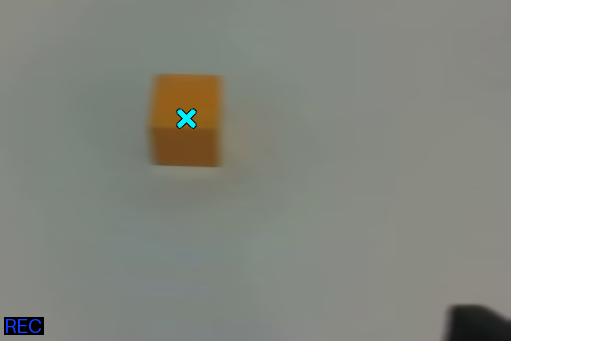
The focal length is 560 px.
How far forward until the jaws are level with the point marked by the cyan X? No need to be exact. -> 259 millimeters.
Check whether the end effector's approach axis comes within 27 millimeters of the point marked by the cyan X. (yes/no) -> No.
